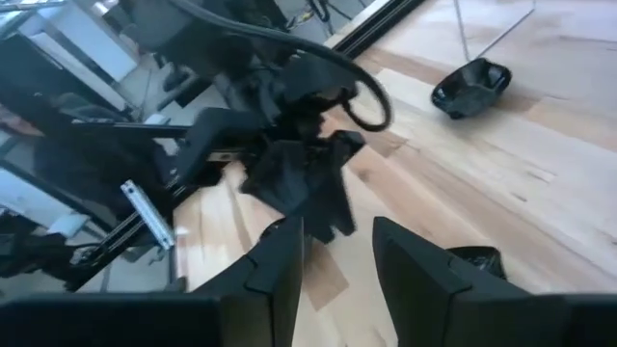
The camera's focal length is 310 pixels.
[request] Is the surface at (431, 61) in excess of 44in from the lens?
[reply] No
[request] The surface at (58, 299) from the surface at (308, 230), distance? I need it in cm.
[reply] 20.9
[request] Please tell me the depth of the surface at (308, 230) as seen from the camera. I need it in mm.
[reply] 240
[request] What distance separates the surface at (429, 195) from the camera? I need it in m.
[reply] 0.340
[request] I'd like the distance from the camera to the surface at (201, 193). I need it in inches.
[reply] 24.5
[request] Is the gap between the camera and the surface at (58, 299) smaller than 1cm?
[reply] No
